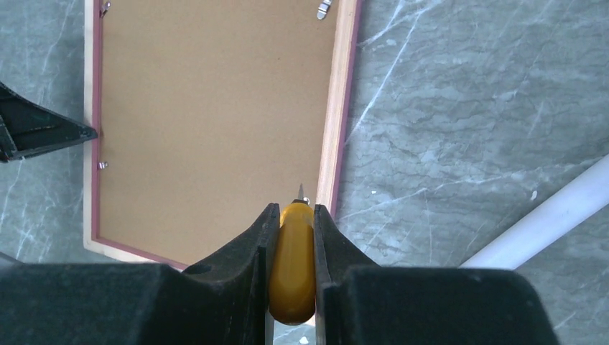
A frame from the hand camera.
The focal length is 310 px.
Q1. How far into the scene is the spot at pixel (333, 169), counting from the camera? Roughly is fine. Spell it out.
A1. Twenty-nine centimetres

Q2. Find a yellow-handled screwdriver and give the pixel.
A2. (293, 267)

Q3. Estimate depth: the spot at pixel (439, 177). Roughly is fine. Spell it out.
A3. Twenty-seven centimetres

